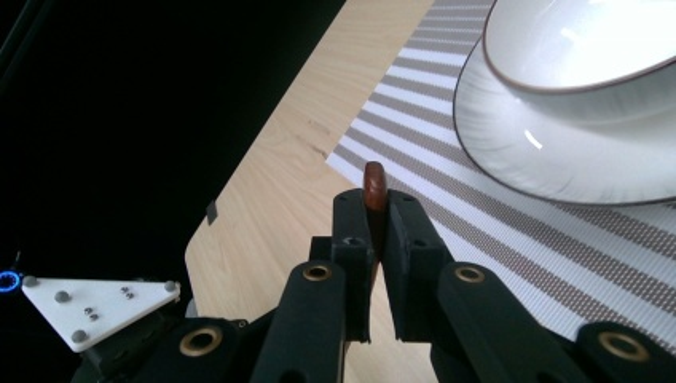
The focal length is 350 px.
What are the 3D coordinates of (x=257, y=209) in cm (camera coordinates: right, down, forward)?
(-10.3, 2.4, 44.9)

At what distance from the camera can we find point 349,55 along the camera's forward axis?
17.64 inches

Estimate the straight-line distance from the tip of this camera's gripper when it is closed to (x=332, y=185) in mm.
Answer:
250

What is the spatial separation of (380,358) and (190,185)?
0.99 m

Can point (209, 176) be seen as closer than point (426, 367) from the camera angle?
No

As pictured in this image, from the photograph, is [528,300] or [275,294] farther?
[275,294]

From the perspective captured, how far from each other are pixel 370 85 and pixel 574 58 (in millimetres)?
227

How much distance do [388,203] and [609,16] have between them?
180mm

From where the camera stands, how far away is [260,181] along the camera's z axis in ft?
1.57

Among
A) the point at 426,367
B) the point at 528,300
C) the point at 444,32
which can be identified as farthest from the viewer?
the point at 444,32

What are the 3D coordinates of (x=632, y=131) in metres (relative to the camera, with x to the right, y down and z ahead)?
(0.158, -0.032, 0.184)

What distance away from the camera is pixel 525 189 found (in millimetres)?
188

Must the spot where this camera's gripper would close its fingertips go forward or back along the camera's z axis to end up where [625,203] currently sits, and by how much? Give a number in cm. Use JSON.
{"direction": "forward", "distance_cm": 4.3}

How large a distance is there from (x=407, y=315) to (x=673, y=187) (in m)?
0.16

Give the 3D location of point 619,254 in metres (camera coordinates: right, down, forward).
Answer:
(0.142, 0.032, 0.174)

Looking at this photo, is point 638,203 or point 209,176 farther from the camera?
point 209,176

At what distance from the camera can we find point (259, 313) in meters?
0.36

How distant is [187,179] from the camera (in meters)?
1.08

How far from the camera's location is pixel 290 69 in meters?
1.09

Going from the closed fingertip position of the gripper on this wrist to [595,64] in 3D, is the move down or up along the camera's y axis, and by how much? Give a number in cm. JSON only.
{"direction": "up", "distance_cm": 7.2}

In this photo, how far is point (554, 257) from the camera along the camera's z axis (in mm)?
193

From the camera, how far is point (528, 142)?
22.3 cm

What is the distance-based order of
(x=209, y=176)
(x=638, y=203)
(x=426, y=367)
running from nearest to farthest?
(x=638, y=203) < (x=426, y=367) < (x=209, y=176)

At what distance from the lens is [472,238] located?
0.23m

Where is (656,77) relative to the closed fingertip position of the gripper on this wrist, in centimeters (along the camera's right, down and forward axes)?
(11.2, -5.0, 1.8)

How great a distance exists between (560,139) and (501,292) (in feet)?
0.62

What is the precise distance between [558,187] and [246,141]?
102.6cm
